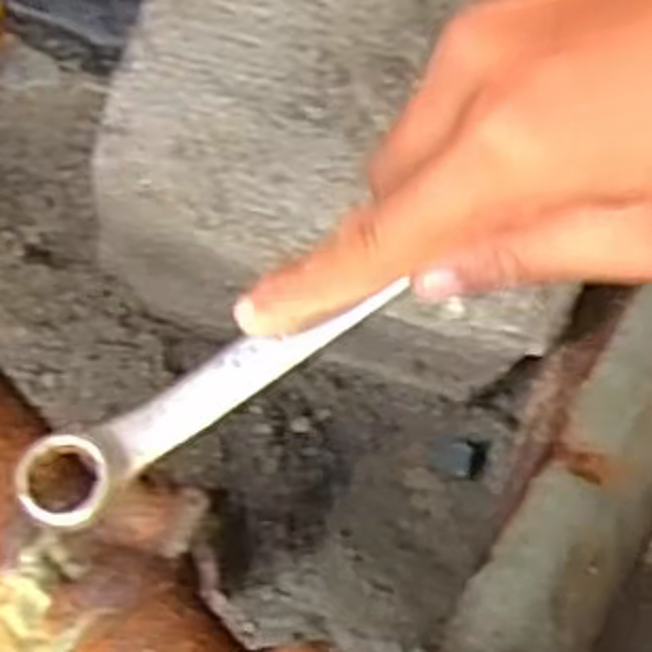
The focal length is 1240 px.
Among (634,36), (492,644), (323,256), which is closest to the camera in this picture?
(634,36)

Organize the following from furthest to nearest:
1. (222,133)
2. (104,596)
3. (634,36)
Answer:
(222,133) → (104,596) → (634,36)

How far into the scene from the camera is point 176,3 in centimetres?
47.0

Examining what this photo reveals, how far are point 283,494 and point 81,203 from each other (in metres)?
0.165

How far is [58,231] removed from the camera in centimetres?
56.9

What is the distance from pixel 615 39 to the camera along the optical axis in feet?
0.887

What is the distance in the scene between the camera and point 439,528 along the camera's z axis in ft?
1.757

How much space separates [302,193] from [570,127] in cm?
18.7

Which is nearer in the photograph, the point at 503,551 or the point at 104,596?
the point at 104,596

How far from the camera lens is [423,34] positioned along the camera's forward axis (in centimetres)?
47.3

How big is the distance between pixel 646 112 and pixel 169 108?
22.6 cm

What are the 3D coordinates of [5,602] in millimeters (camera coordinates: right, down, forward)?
(-97, 83, 368)

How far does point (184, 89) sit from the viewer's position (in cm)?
45.9

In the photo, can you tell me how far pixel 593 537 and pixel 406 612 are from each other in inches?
5.11

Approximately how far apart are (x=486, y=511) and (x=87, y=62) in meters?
0.271

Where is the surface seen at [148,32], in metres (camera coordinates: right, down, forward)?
(-0.067, -0.110, 0.466)

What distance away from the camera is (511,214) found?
0.287 m

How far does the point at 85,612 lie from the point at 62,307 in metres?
0.227

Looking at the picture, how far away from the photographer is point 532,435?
0.495 metres

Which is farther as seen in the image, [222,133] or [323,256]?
[222,133]

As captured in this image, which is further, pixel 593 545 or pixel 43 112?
pixel 43 112

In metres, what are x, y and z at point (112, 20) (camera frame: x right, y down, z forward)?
(-0.096, -0.138, 0.559)

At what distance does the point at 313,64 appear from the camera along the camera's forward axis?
1.529 feet
